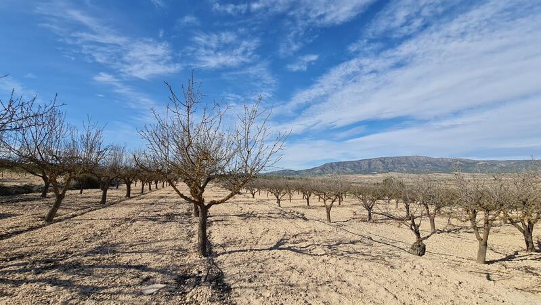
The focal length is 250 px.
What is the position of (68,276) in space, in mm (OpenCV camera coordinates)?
(-4087, 2517, 5156)

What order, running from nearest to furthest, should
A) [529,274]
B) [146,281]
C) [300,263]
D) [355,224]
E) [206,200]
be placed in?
[146,281], [300,263], [529,274], [355,224], [206,200]

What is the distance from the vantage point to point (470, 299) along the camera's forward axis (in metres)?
5.57

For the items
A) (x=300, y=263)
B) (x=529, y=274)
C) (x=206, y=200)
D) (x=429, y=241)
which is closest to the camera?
(x=300, y=263)

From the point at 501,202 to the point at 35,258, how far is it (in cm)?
1394

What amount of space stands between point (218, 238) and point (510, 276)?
370 inches

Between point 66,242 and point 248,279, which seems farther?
point 66,242

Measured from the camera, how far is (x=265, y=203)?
22.9m

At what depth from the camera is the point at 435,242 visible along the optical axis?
42.0 ft

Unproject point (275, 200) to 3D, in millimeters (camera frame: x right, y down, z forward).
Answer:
(766, 6751, 36000)

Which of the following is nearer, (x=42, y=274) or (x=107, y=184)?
(x=42, y=274)

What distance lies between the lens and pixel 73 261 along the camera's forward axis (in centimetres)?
602

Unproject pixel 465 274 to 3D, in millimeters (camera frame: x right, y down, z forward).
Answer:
(5527, 3445, 7215)

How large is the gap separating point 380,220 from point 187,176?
58.0 ft

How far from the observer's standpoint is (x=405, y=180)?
2422cm

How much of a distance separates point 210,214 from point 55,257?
849cm

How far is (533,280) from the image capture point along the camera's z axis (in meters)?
7.66

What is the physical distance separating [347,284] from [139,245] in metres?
6.03

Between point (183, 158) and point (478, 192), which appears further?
point (478, 192)

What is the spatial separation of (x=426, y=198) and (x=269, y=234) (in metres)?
10.0

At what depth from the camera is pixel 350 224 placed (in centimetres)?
1670

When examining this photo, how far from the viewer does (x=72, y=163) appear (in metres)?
11.1

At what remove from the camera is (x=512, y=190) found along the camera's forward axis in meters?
10.6
